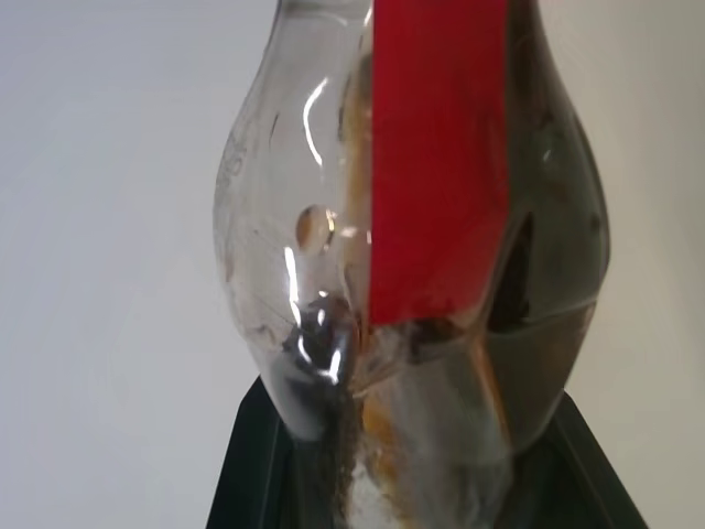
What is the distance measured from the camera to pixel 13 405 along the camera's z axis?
0.930 feet

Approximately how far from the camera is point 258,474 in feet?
0.207

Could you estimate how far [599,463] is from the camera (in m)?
0.068

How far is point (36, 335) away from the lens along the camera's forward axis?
28.3 cm

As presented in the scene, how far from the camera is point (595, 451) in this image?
0.234 feet

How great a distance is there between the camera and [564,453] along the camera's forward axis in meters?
0.069

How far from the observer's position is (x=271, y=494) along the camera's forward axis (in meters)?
0.061

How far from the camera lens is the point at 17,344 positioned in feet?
0.928
